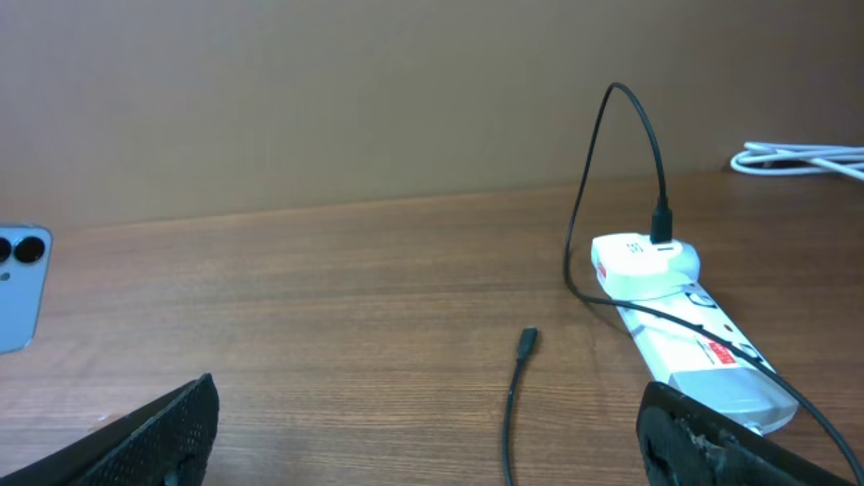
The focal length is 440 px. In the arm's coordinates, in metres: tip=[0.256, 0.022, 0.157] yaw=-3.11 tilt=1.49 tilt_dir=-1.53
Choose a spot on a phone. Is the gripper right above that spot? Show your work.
Phone: at (24, 240)
Going straight down, the gripper lands: below the image
Error right in the image ≈ -0.207 m
Error up in the image ≈ 0.126 m
Image right, in the arm's axes = (cos(yaw), sin(yaw)) = (cos(-3.11), sin(-3.11)) = (-1.000, -0.032)
Image up, in the arm's axes = (-sin(yaw), cos(yaw)) = (0.032, -1.000)
Move = error right × image right + error up × image up = -0.207 × (-1.000, -0.032) + 0.126 × (0.032, -1.000) = (0.211, -0.119) m
Target = tip + move = (0.256, 0.022) + (0.211, -0.119) = (0.467, -0.097) m
Distance to move = √(0.211² + (-0.119)²) = 0.242 m
Lined up (within 0.02 m)? 0.242 ≥ 0.02, so no
